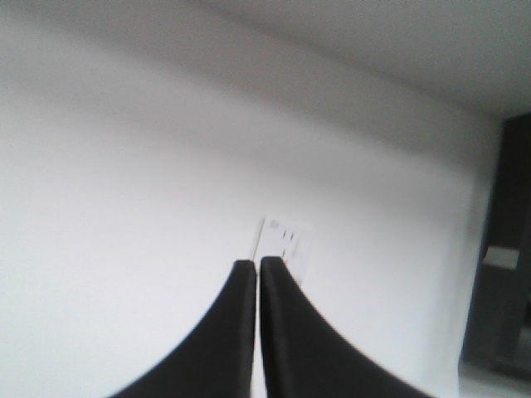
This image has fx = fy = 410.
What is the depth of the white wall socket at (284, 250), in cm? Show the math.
Actual size ≈ 8.4 cm
Edge pixels: (258, 241), (309, 259)
Size in the image = √((309 - 258)² + (259 - 241)²) = 54 px
Depth = focal length × actual size / size in the image = 410 × 8.4 / 54 = 63.8 cm
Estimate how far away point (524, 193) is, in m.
0.653
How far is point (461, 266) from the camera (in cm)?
69.0
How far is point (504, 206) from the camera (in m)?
0.676
